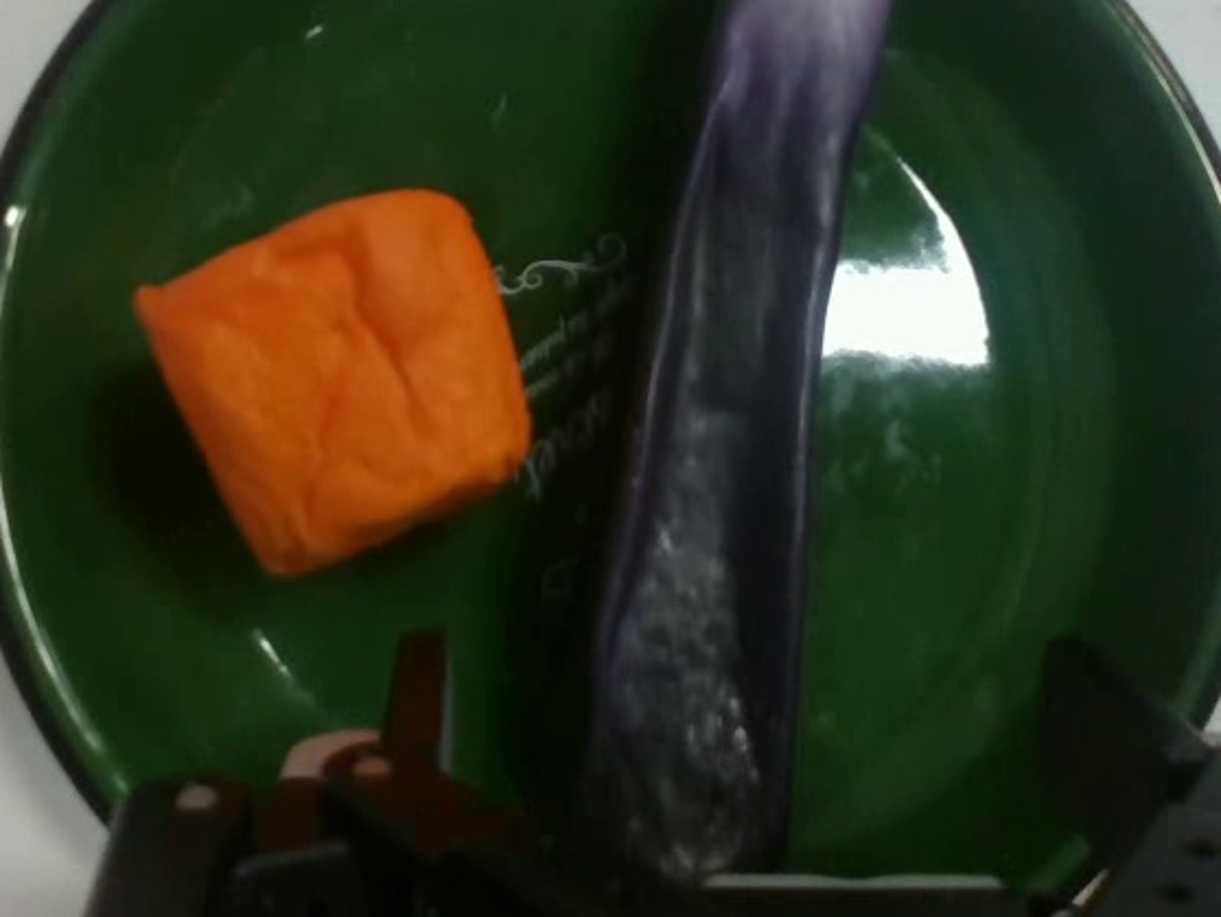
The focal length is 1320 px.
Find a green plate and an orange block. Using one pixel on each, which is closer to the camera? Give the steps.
Green plate: pixel (285, 60), depth: about 24.5 cm
Orange block: pixel (338, 353), depth: about 19.1 cm
Compare the depths: 19.1 < 24.5
Closer to the camera: orange block
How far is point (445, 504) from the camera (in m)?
0.201
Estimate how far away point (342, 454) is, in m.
0.192
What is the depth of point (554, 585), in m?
0.247
